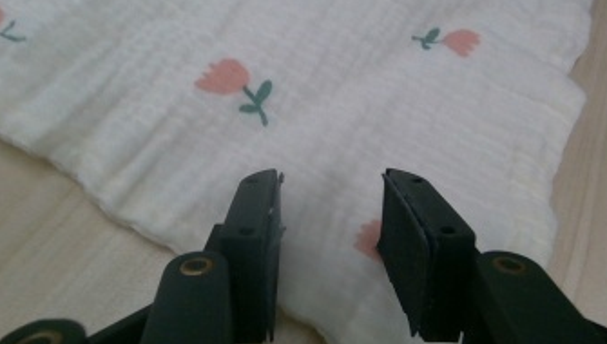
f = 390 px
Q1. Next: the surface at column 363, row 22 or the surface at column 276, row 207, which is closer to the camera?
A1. surface at column 276, row 207

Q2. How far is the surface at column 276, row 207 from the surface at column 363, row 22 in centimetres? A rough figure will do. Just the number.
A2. 10

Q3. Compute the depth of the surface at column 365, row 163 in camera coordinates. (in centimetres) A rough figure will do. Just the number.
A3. 13

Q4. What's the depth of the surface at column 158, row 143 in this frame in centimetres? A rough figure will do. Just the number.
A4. 12

